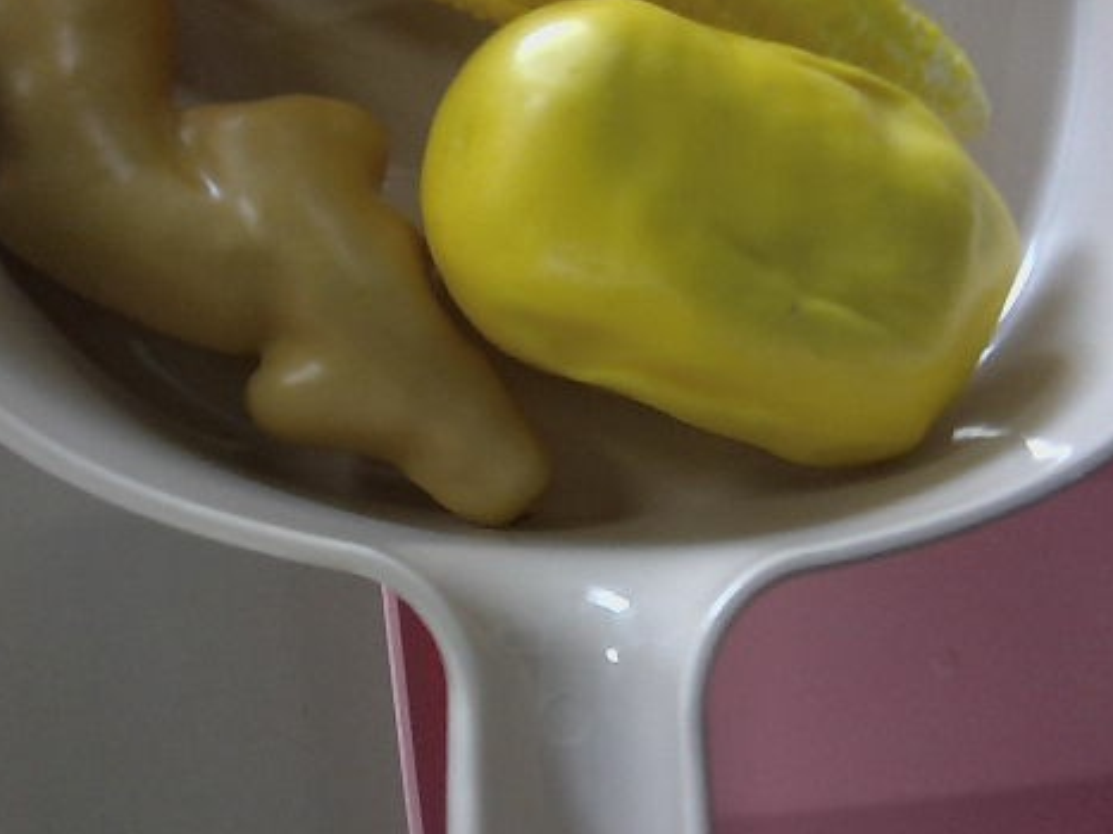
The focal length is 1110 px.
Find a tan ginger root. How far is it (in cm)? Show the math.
Position in the image: (234, 227)
Edges: (138, 319), (329, 101)
Apparent size = sqrt((329 - 138)**2 + (319 - 101)**2) = 290 px
True size ~ 4.5 cm
Distance = focal length * true size / apparent size = 1110 * 4.5 / 290 = 17.2 cm
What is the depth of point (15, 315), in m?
0.172
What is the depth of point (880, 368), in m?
0.154
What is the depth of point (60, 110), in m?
0.163
